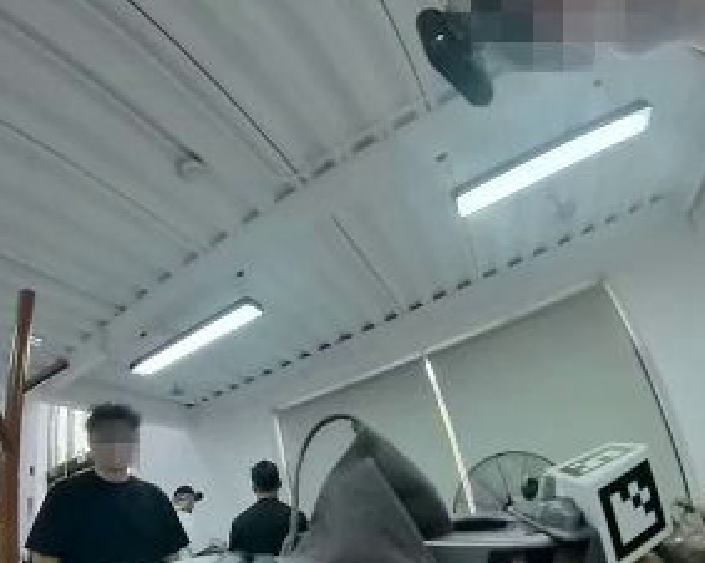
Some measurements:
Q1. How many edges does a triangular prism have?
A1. A triangular prism has nine edges.

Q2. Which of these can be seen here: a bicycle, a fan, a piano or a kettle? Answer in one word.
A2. Fan

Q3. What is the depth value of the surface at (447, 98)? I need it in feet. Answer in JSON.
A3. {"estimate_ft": 6}

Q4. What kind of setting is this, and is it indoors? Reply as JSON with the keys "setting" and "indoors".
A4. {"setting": "room with a corrugated ceiling", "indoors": true}

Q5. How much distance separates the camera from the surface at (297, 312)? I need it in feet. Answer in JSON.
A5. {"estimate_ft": 10}

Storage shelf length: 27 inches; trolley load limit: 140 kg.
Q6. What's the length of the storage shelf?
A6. The storage shelf is 27 inches long.

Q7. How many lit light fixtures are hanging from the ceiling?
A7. There are two lit light fixtures.

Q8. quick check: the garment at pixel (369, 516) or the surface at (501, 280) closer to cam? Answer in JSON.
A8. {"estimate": "garment at pixel (369, 516)"}

